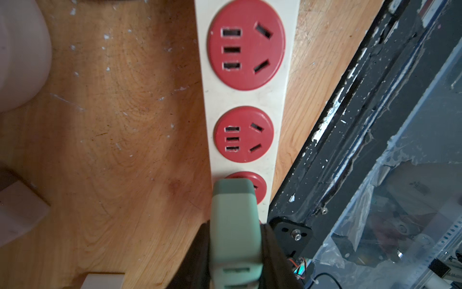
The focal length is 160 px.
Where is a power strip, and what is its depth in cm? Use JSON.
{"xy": [241, 60], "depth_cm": 7.5}
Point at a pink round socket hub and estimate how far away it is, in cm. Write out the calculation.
Position in the image: (246, 47)
Edge pixels: (208, 45), (285, 45)
Size in the image = 285 - 208 = 77 px
True size ≈ 3.5 cm
Depth = focal length * true size / size in the image = 160 * 3.5 / 77 = 7.3 cm
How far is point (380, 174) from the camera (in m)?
0.24
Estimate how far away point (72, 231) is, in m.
0.15
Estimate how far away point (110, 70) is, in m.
0.12
